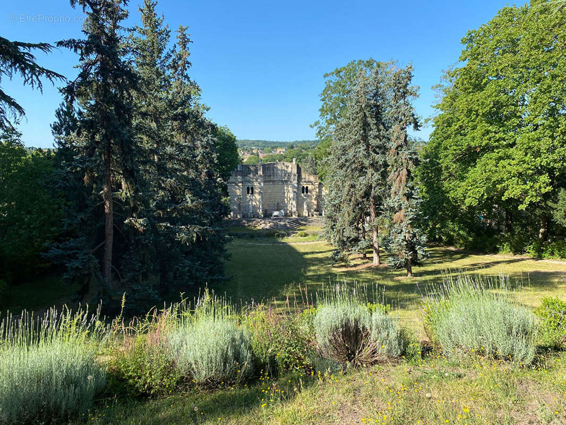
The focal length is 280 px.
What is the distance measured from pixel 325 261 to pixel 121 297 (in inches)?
500

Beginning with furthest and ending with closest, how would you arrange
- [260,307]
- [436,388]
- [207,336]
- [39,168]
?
[39,168] → [260,307] → [207,336] → [436,388]

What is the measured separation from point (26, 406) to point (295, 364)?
3590mm

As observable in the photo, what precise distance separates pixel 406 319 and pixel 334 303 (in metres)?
2.84

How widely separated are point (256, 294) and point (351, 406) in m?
8.75

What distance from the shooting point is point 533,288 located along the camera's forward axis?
10.4m

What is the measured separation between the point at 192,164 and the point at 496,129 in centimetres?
1510

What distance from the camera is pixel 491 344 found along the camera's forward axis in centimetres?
441

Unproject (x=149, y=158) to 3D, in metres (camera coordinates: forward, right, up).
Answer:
(10.34, -4.87, 1.99)

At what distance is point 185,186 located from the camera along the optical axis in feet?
40.6

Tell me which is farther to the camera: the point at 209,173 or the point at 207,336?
the point at 209,173

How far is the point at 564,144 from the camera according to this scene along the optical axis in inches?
481

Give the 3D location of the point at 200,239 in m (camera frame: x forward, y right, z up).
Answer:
(12.41, -3.59, -1.17)

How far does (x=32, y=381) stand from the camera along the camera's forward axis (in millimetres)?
3535

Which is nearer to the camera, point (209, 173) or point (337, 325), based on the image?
point (337, 325)

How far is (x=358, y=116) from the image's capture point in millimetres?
15469

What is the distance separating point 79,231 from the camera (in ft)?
30.7

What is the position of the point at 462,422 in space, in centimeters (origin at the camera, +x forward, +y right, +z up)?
(294, 186, -218)

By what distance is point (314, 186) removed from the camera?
46656mm

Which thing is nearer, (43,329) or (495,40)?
(43,329)

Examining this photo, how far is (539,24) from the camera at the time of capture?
12.6 metres

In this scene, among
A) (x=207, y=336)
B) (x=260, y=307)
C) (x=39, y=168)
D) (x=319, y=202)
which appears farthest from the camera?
(x=319, y=202)

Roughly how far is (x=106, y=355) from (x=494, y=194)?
1906 cm
